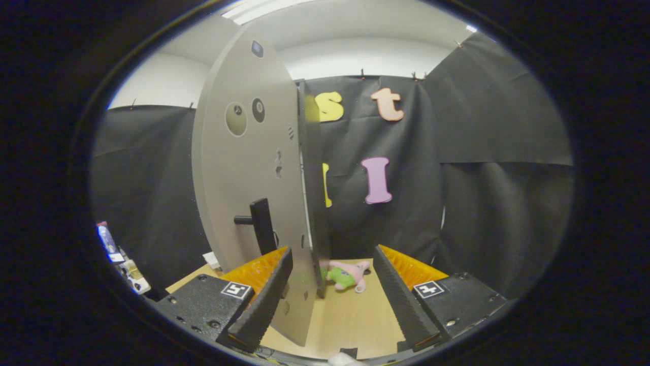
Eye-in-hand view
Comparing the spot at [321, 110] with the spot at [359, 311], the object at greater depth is the spot at [321, 110].
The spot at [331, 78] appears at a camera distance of one hundred centimetres.
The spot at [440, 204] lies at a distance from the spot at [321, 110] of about one hundred thirteen centimetres.
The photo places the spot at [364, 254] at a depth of one hundred twelve centimetres.
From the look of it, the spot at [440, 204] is ninety-nine centimetres from the camera.
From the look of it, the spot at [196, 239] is ninety-eight centimetres from the camera.
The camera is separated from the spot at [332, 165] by one hundred seven centimetres.
